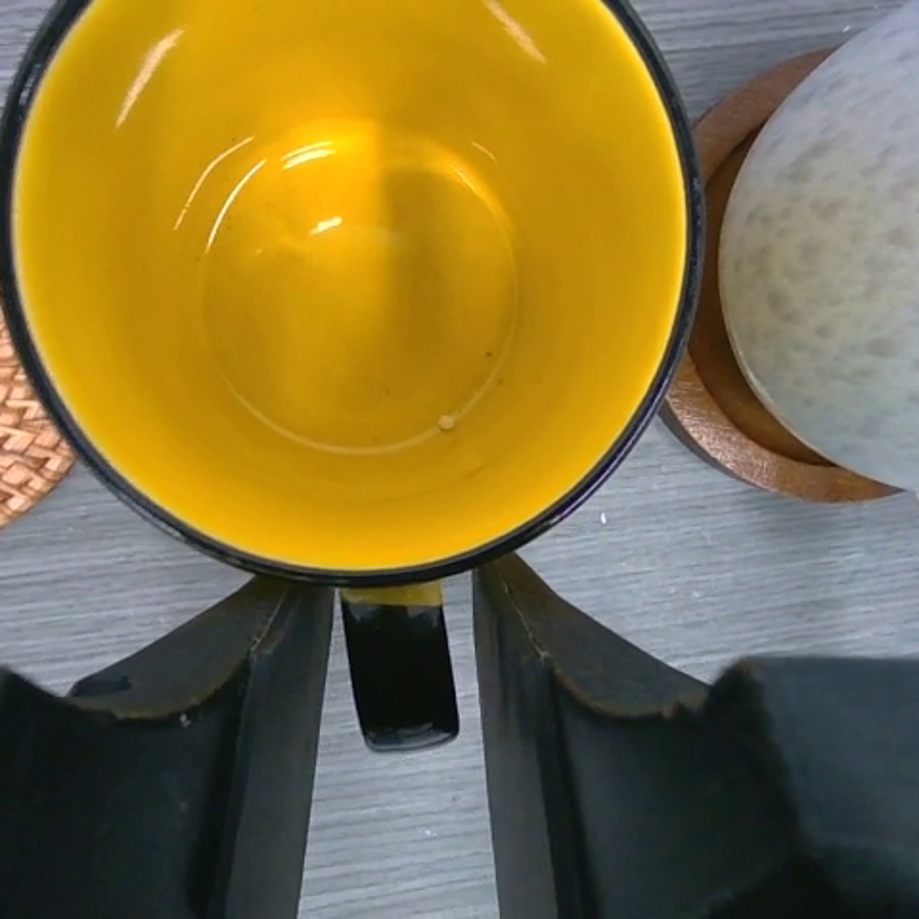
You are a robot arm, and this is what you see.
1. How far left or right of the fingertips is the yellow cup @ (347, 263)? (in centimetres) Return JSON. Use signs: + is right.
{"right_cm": -1.2}
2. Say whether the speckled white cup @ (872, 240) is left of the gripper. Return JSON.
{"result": false}
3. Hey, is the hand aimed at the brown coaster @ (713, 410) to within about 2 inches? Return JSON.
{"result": false}
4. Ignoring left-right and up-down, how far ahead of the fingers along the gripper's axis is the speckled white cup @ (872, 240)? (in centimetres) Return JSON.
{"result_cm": 1.8}
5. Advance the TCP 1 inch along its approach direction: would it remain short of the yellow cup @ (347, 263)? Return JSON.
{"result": true}
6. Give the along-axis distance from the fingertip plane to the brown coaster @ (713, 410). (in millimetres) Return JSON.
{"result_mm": 44}
